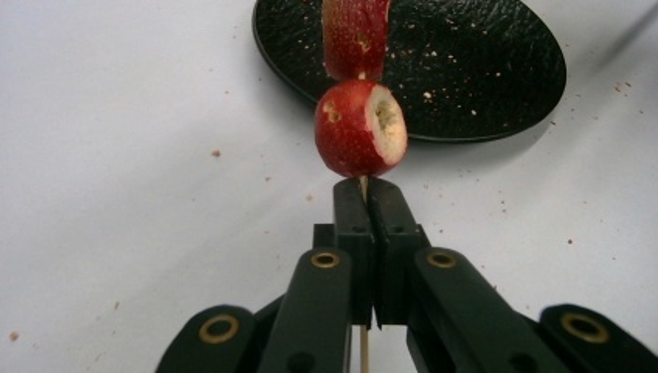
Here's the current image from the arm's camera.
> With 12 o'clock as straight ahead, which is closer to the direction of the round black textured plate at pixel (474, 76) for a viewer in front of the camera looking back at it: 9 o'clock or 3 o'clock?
9 o'clock
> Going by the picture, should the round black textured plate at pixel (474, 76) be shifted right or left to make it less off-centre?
left
